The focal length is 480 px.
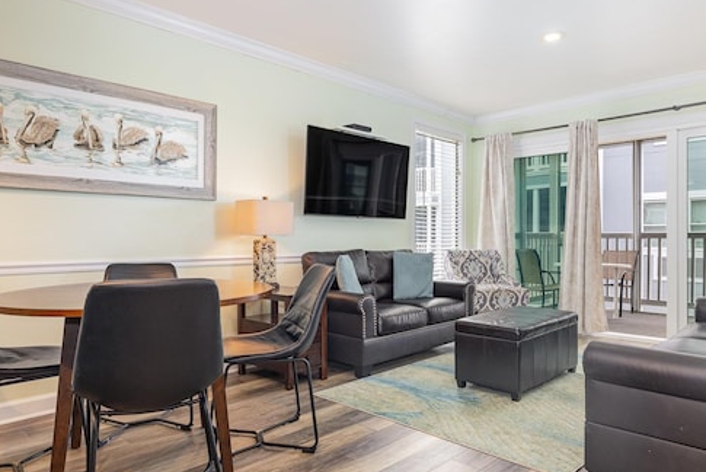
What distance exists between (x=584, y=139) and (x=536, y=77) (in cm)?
99

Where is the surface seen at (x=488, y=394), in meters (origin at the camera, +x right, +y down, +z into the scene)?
(0.92, 1.07, 3.15)

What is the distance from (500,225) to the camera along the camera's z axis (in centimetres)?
584

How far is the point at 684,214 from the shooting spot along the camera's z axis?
15.1 ft

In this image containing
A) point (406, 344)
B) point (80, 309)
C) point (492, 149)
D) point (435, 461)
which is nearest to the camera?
point (80, 309)

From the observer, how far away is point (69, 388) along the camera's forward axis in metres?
1.96

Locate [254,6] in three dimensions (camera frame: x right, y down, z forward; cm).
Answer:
(-67, -156, 333)

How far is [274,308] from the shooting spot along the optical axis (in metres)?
3.61

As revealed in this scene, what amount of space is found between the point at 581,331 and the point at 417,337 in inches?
89.1

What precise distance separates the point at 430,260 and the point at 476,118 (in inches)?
98.0

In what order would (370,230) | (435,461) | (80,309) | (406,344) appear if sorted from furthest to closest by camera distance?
(370,230)
(406,344)
(435,461)
(80,309)

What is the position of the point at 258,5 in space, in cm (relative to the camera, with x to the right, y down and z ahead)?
(-63, -156, 330)

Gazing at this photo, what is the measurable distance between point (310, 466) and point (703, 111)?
478 centimetres

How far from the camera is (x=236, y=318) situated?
152 inches

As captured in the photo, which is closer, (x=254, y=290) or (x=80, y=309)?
(x=80, y=309)

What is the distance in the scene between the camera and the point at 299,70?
4323mm

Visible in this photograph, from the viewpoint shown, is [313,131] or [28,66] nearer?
[28,66]

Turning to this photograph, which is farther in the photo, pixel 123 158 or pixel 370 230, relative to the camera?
pixel 370 230

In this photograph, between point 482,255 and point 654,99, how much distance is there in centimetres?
236

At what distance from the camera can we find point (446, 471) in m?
2.16

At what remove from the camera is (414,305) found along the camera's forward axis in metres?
4.16

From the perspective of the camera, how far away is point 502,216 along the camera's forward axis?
5822mm

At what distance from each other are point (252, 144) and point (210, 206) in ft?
2.12
